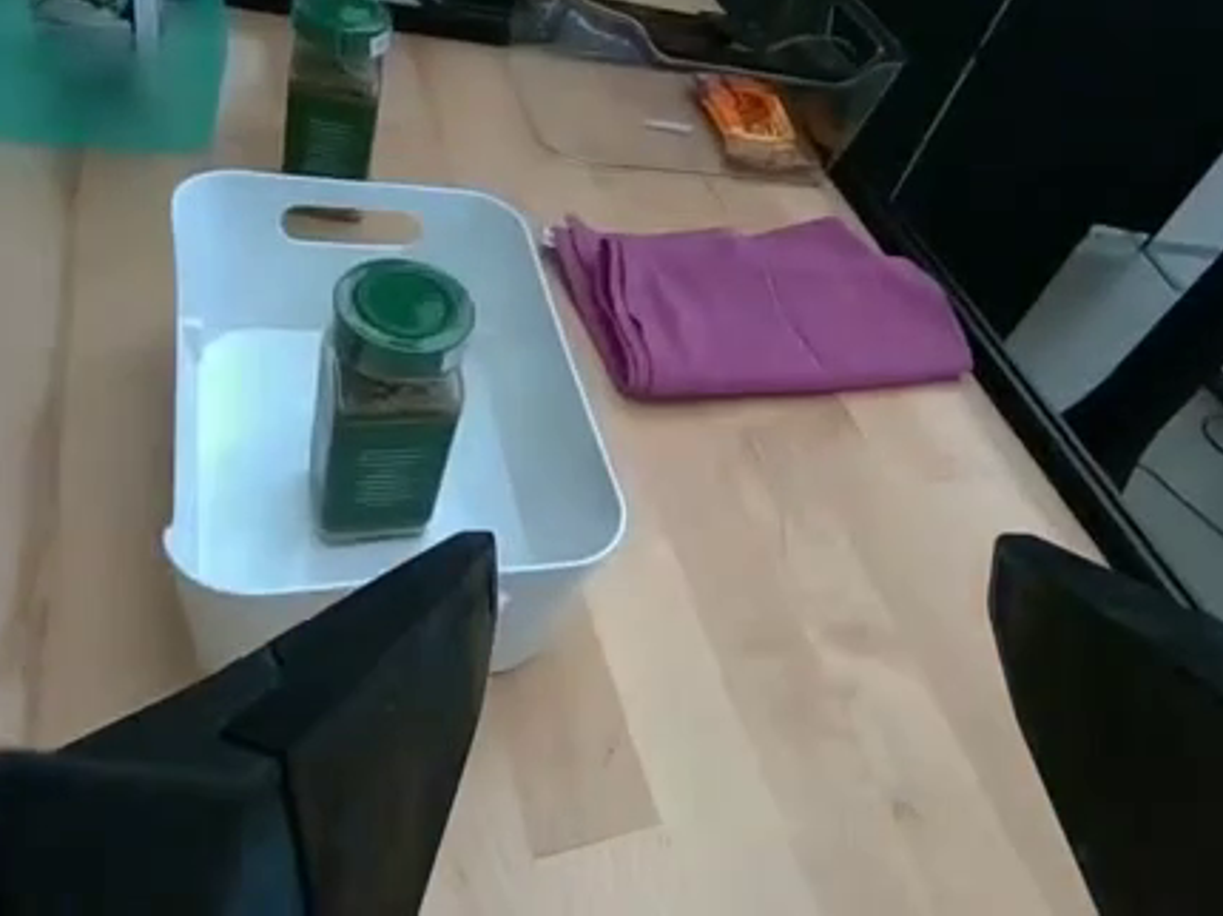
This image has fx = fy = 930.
- Determine whether the green lid at <402, 300> is wider than 90 mm. Answer yes or no.
- No.
- Find the distance between the white tray and the camera. Give it in millimeters.
- ~387 mm.
- Pick the farther one: the purple cloth or the green lid at <402, 300>.
- The purple cloth.
